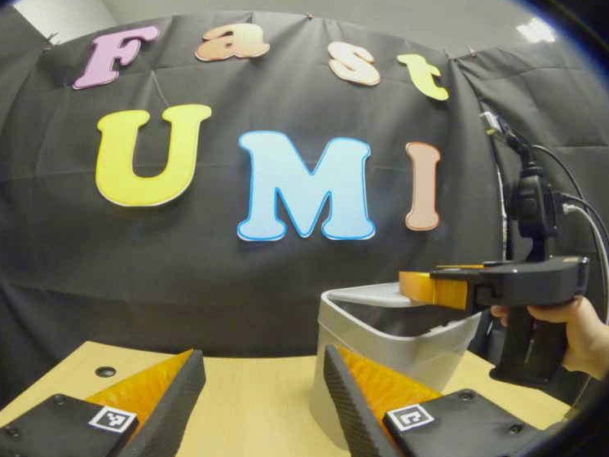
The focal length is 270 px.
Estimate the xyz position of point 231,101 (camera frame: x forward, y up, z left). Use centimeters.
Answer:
(70.2, 45.3, 20.8)

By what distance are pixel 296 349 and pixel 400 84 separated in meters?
1.229

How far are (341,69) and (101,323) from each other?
129.3cm

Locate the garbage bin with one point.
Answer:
[386,340]

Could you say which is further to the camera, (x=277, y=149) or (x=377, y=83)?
(x=377, y=83)

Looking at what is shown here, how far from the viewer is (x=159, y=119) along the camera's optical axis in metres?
0.641

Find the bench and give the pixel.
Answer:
(247,445)

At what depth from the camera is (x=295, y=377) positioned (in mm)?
577

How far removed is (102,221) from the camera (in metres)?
0.575

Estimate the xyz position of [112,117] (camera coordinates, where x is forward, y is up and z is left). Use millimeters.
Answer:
(581, 411, 570)

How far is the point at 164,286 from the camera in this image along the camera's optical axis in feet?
2.044

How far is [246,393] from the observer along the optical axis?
1.577 ft

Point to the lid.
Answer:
(365, 295)

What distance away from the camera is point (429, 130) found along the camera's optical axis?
940mm

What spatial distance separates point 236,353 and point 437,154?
3.593ft

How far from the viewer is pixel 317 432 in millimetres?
359

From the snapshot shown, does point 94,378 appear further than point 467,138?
No

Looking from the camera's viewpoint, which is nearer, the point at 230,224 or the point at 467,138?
the point at 230,224

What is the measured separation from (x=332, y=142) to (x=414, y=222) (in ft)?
1.358

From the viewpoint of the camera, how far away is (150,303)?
1.995ft
